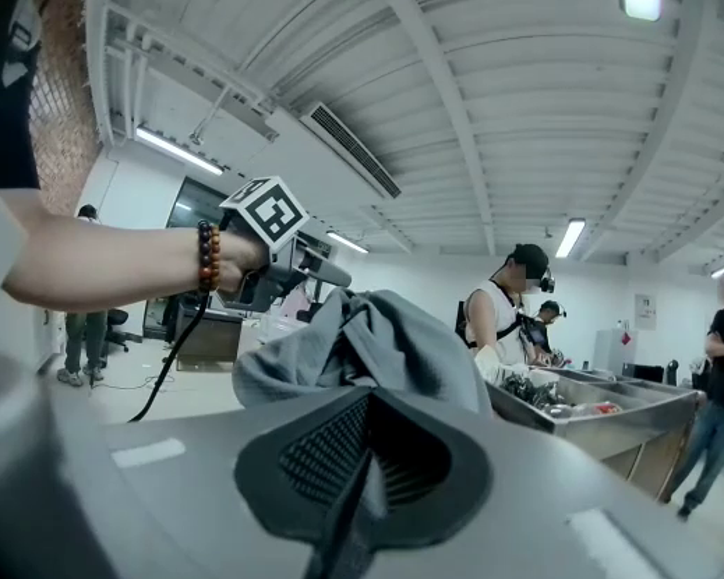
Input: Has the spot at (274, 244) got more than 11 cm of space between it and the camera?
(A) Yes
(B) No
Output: A
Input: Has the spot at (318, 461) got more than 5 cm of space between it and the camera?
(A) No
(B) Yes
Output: B
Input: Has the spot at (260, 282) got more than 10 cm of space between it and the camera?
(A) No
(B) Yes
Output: B
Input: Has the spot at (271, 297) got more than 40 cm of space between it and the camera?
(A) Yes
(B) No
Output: B
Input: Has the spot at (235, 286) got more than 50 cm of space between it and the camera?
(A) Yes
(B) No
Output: B
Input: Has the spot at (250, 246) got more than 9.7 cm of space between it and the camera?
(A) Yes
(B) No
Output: A
